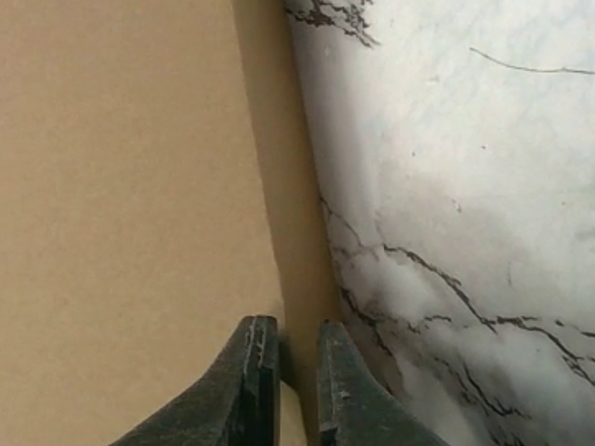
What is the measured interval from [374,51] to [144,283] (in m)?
0.075

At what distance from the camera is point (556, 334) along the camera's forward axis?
11.9cm

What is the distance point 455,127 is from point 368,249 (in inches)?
1.59

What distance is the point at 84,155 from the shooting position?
183 mm

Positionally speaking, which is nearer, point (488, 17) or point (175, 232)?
point (488, 17)

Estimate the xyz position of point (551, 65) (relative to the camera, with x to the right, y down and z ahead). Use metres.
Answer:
(0.042, -0.026, 0.117)

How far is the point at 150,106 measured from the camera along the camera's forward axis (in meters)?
0.172

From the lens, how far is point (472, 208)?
0.445 feet

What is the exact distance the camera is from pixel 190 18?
16.9 centimetres

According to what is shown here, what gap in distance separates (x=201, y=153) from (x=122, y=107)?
2.9 centimetres

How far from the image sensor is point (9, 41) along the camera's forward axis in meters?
0.202

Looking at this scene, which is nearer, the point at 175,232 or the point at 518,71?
the point at 518,71

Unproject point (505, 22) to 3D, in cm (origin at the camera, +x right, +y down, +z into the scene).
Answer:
(3.7, -3.6, 12.6)

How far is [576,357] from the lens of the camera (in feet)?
0.380

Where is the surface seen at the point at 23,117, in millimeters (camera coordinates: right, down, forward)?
(-73, -28, 196)

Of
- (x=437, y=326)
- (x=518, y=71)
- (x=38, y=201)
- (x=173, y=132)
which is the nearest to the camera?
(x=518, y=71)

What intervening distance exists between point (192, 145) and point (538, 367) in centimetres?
8.9

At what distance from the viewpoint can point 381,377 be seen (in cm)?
16.6

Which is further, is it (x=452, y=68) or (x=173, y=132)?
(x=173, y=132)

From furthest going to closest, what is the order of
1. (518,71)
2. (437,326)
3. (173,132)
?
(173,132) > (437,326) > (518,71)

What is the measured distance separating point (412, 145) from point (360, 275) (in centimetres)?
3.6

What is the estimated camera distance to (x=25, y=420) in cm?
18.8
